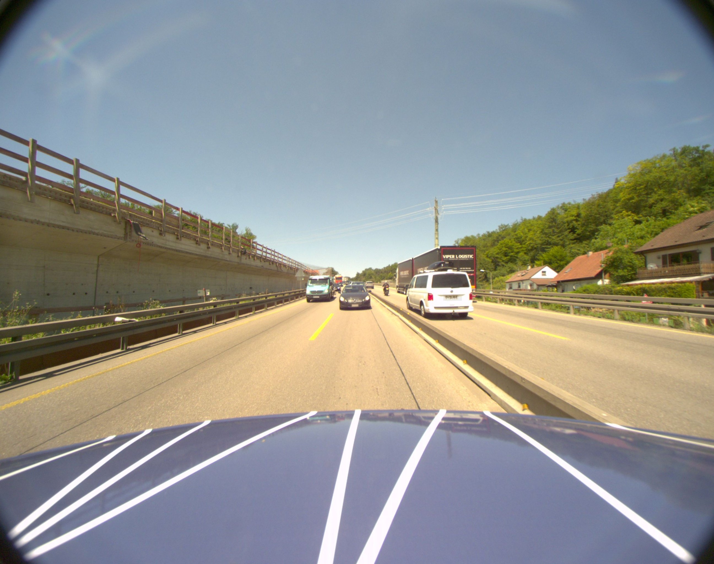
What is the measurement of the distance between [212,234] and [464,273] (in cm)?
1475

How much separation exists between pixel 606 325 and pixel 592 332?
1752mm

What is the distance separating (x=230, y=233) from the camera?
1786cm

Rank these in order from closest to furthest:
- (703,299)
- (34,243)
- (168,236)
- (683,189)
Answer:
(34,243), (168,236), (703,299), (683,189)

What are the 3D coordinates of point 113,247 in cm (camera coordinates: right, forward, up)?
(-941, 961, 142)

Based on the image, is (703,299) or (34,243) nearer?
(34,243)

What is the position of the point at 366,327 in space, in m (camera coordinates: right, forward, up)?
(0.30, 9.46, -1.60)

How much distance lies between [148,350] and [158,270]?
7885 millimetres

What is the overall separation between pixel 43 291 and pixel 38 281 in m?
0.35

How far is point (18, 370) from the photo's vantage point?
4117 millimetres

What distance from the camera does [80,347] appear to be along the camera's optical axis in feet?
16.7

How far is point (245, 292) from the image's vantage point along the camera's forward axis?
23179 millimetres

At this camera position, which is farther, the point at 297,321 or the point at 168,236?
the point at 168,236

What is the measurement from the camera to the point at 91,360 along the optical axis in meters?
6.26

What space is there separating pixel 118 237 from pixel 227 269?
9.68 m

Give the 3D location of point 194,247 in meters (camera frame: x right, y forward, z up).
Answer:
(-9.22, 14.06, 2.07)

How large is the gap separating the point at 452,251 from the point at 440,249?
1322 mm

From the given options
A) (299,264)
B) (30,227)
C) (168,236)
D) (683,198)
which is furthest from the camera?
(683,198)

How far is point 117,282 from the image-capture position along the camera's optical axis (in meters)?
10.6

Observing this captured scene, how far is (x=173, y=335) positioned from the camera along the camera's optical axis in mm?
9032

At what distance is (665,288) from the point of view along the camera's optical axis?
2174 cm

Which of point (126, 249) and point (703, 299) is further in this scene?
point (703, 299)

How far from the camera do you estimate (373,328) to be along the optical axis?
30.0ft
